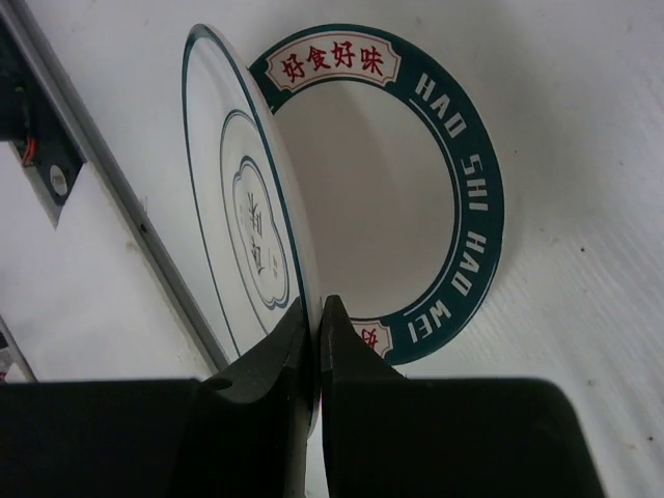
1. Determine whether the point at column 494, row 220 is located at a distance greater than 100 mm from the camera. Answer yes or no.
yes
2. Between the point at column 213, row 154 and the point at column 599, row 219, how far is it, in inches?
Approximately 7.4 in.
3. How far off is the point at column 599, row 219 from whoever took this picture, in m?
Roughly 0.166 m.
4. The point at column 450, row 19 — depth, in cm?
Close to 17.6 cm.
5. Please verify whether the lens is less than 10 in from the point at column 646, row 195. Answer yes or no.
yes
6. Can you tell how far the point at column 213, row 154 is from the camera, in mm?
Close to 224 mm.
